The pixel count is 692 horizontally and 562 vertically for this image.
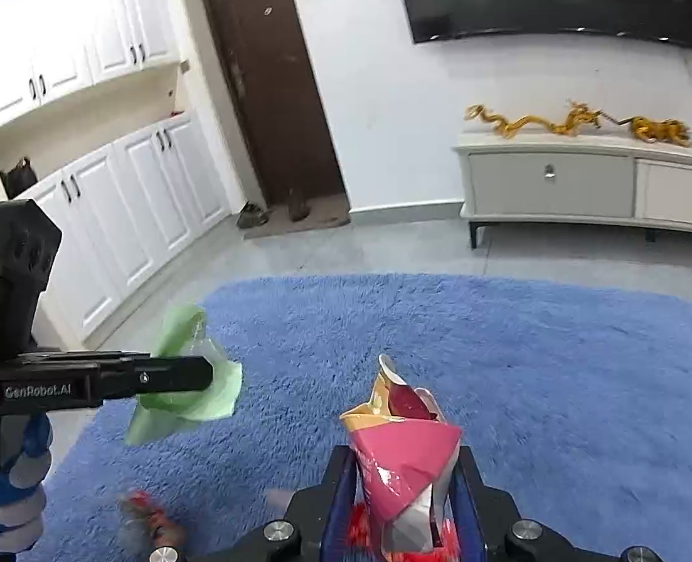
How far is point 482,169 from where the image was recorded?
1248 millimetres

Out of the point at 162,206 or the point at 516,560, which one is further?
the point at 162,206

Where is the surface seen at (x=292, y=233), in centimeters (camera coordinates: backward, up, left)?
(-218.0, 27.4, 30.5)

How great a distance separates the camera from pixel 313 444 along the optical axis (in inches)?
9.34

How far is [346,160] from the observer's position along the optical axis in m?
1.769

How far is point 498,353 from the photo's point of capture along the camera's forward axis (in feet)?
0.840

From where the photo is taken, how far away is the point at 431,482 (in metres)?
0.087

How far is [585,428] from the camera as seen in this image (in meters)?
0.180

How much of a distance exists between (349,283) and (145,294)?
6.527 feet

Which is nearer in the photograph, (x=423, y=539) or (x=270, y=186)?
(x=423, y=539)

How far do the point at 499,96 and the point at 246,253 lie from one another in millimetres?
1530

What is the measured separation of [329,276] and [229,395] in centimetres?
26.3

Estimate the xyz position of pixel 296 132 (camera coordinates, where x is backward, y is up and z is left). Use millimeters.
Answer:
(-2379, 976, 341)

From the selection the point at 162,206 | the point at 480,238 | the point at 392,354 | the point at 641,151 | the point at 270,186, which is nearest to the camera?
the point at 392,354

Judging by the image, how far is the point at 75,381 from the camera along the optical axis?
13.0 centimetres

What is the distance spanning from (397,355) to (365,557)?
157 mm

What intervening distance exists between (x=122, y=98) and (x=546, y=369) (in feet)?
8.460

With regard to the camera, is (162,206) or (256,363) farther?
(162,206)

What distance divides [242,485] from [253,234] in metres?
2.301

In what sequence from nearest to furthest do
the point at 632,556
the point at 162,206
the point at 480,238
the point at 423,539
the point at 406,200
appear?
the point at 632,556 < the point at 423,539 < the point at 480,238 < the point at 406,200 < the point at 162,206

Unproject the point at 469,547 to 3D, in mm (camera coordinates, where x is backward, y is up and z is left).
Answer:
(-68, -59, -27)

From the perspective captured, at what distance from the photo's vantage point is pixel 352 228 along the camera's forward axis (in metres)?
1.960

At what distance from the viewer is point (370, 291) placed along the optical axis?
14.97 inches
